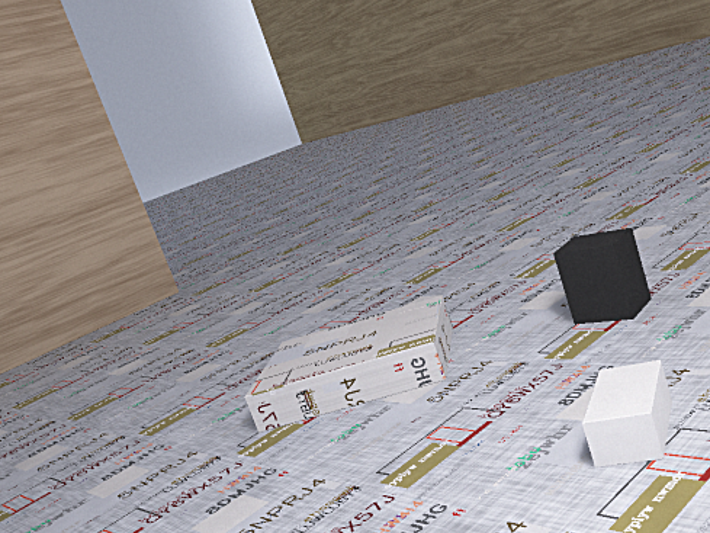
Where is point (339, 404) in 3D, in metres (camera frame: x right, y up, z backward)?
(-0.014, -0.125, -0.802)

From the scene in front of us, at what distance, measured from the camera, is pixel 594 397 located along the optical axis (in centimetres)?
56.1

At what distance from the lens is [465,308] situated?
97.3cm

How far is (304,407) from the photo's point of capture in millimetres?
807

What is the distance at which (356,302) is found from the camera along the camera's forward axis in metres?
1.172

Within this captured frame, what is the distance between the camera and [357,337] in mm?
869

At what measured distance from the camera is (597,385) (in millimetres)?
577

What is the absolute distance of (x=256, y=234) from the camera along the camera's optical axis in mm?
2190

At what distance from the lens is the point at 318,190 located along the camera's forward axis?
269.3 centimetres

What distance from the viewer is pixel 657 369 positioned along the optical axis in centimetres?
56.7
